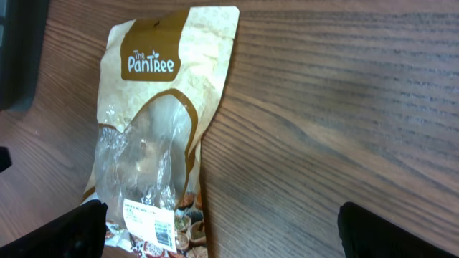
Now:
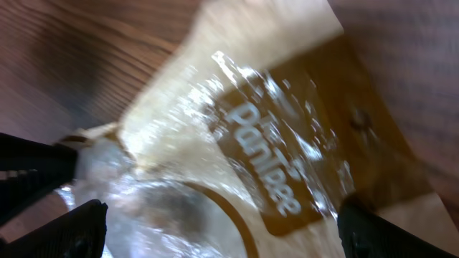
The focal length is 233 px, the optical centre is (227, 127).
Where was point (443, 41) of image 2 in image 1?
out of view
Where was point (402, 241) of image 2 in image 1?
on the gripper
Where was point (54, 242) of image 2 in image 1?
on the gripper
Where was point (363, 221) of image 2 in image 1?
on the gripper
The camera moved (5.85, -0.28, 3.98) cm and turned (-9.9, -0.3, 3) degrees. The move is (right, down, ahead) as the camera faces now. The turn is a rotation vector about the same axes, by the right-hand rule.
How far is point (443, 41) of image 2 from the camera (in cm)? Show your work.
In image 1: out of view, so can't triangulate
Estimated depth ≈ 7.8 cm
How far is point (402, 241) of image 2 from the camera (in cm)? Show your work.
In image 1: it moves with the camera, so can't triangulate
Estimated depth ≈ 6.3 cm
